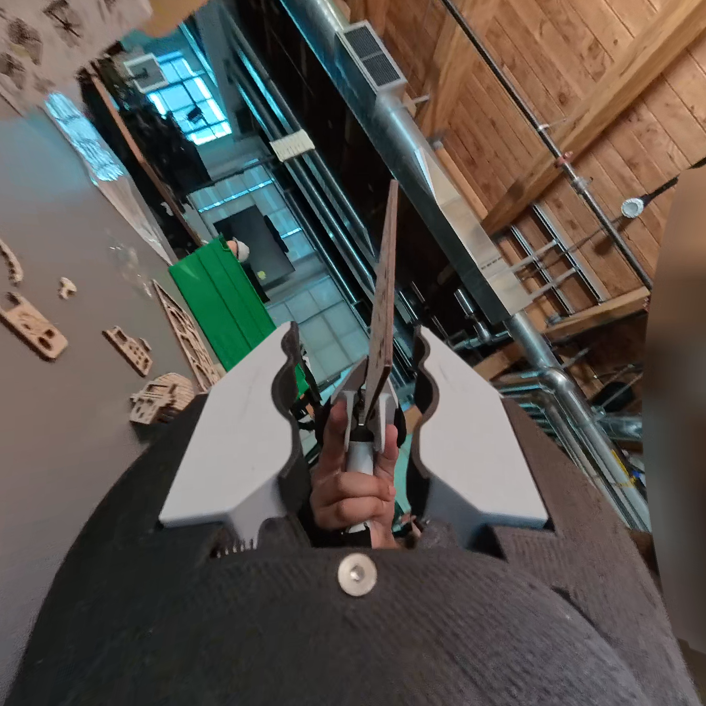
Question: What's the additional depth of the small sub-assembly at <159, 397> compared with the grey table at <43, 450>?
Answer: Approximately 6.1cm.

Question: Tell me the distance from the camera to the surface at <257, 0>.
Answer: Approximately 461.4cm.

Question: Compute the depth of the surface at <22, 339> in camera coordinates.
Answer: Approximately 13.9cm.

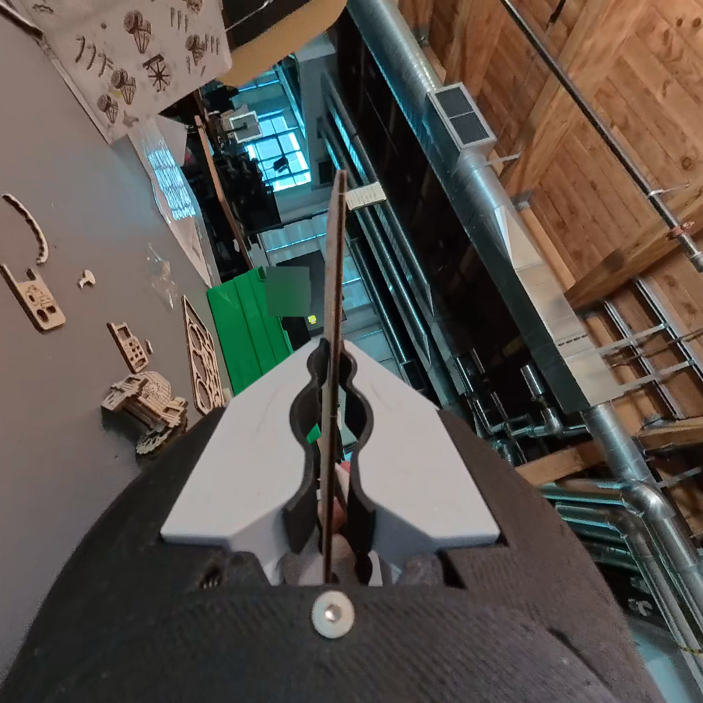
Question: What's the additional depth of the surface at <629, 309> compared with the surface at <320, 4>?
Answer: Approximately 248.3cm.

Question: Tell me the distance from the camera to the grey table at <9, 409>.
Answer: Approximately 13.5cm.

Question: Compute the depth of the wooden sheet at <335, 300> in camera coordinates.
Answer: Approximately 12.4cm.

